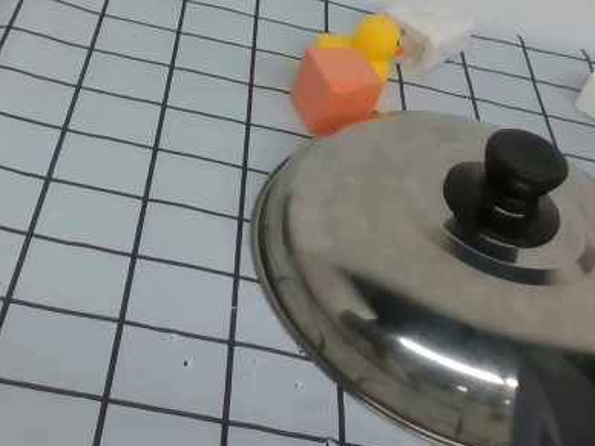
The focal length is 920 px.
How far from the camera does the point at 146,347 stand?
0.374 meters

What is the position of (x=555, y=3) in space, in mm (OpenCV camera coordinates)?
(184, -157, 676)

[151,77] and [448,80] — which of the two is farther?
[448,80]

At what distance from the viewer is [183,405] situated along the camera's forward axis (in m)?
0.358

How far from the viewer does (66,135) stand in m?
0.458

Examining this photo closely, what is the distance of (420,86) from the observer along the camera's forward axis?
0.587m

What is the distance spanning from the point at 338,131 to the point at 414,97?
0.109 meters

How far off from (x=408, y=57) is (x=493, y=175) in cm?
20.3

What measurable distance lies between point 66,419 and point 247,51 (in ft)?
0.963

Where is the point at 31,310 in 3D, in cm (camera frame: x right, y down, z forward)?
(-10.8, 3.6, 37.1)

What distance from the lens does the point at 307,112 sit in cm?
51.8

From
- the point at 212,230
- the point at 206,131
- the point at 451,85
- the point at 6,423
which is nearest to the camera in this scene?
the point at 6,423

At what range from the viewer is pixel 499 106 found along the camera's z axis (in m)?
0.597

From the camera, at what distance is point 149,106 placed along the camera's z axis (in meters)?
0.496

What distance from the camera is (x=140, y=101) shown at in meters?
0.497

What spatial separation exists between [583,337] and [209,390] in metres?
0.153

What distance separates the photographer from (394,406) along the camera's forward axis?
380 mm

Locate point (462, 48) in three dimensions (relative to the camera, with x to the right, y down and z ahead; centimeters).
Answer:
(10.9, -11.6, 62.3)

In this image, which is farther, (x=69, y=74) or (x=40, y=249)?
(x=69, y=74)

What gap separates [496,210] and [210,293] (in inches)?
5.06

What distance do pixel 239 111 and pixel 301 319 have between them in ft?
0.533

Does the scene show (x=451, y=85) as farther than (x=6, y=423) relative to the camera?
Yes

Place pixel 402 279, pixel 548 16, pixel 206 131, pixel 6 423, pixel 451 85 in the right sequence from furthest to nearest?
pixel 548 16
pixel 451 85
pixel 206 131
pixel 402 279
pixel 6 423
